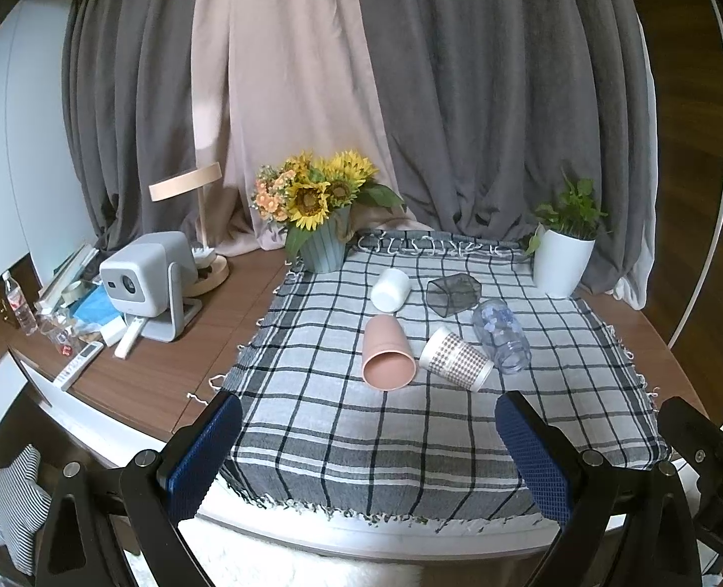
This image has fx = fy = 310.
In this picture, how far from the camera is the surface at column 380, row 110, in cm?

68 cm

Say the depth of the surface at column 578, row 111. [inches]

18 in

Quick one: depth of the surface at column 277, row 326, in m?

0.55 m

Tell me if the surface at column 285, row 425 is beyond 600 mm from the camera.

Nope

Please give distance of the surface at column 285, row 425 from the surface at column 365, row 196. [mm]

515 mm

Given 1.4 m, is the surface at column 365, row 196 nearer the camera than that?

Yep

